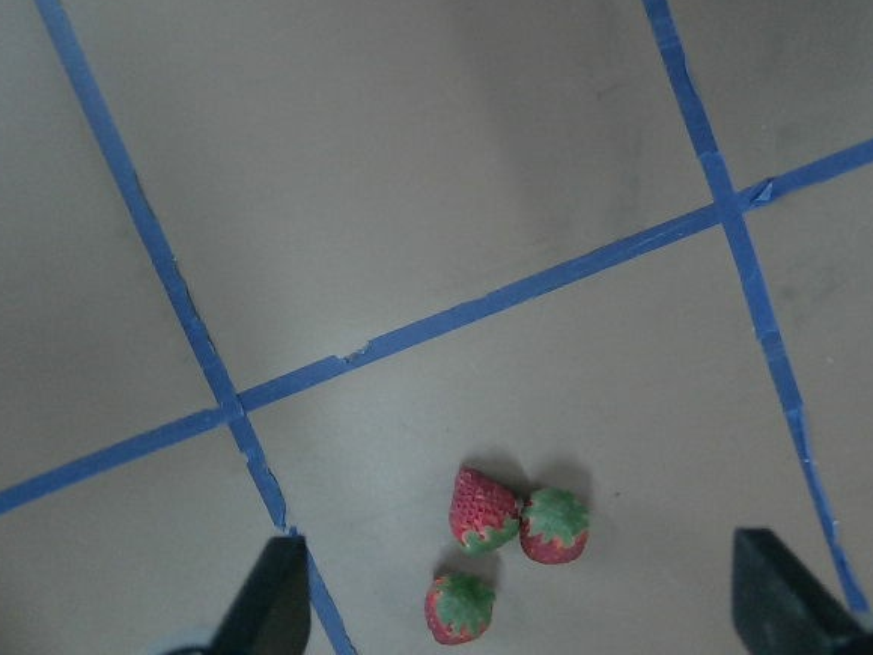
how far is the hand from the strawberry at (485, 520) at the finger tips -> 148 mm
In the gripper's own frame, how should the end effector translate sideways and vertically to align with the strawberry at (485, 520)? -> 4 mm left; 54 mm down
